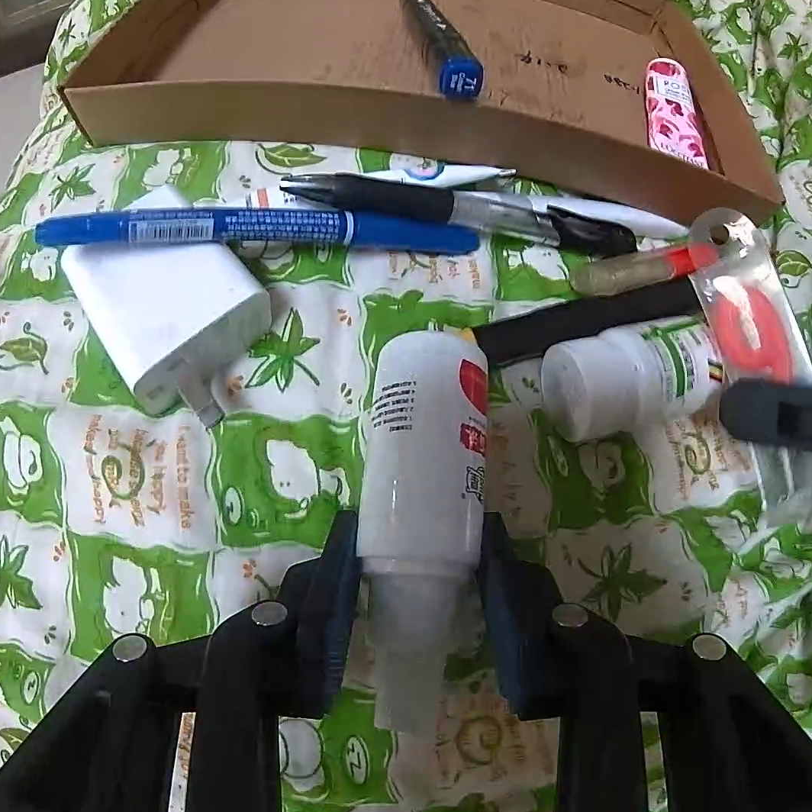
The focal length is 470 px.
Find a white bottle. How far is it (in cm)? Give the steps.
Position in the image: (424, 453)
Opposite edges: (359, 528), (480, 537)
Span in the image = √((480 − 359)² + (537 − 528)²) = 121 px
Actual span ≈ 2.7 cm
Distance from the camera = focal length × actual span ÷ span in the image = 470 × 2.7 ÷ 121 = 10.5 cm
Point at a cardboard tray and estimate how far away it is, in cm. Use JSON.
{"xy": [272, 33], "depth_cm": 17.8}
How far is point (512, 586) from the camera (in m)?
0.085
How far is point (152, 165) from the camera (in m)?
0.146
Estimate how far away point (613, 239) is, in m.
0.159
